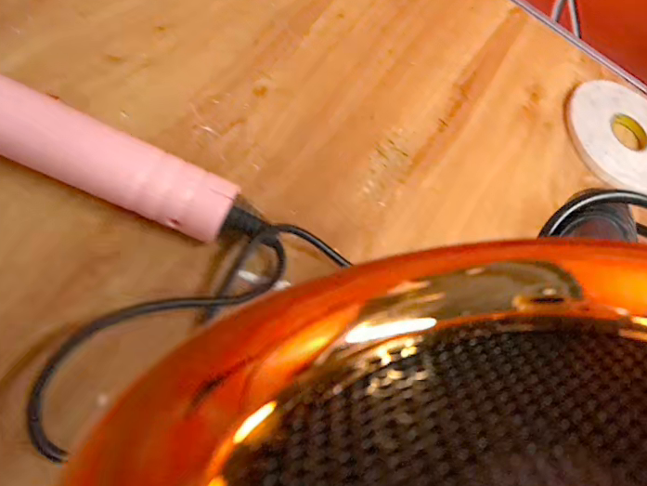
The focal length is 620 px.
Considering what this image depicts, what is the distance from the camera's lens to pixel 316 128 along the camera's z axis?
0.456m

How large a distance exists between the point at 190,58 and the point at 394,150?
143 millimetres

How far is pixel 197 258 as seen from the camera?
39.3 cm

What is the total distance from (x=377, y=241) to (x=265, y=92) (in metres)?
0.126

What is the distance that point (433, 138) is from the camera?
1.558ft

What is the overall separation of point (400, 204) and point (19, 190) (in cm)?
20.3

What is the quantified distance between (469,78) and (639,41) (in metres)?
0.260

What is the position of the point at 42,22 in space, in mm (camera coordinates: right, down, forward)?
(-158, -126, 452)

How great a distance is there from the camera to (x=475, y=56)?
535 mm

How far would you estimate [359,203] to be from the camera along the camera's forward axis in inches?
16.97

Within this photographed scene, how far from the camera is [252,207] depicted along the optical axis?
1.289ft

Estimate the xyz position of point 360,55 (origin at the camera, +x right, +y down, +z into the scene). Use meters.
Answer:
(0.030, -0.138, 0.503)

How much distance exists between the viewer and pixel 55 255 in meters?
0.380

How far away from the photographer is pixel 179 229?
39.0 cm

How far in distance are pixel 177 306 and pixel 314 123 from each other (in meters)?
0.151

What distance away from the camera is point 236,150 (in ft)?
1.423

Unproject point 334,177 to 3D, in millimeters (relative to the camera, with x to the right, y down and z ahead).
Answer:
(10, -41, 438)

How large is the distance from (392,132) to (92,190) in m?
0.188
